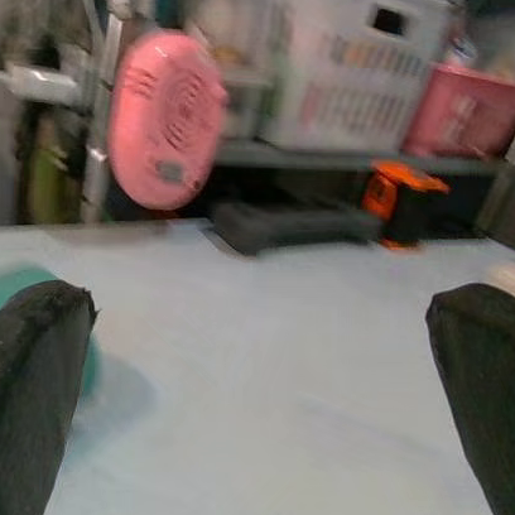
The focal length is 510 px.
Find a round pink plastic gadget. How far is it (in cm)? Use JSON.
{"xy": [169, 100], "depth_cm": 44.1}
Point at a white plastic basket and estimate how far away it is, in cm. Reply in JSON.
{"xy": [351, 51], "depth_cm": 57.2}
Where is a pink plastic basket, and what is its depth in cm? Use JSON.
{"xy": [470, 114], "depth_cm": 76.8}
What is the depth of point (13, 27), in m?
0.580
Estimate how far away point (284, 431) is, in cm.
29.1
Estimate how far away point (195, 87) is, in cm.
46.1
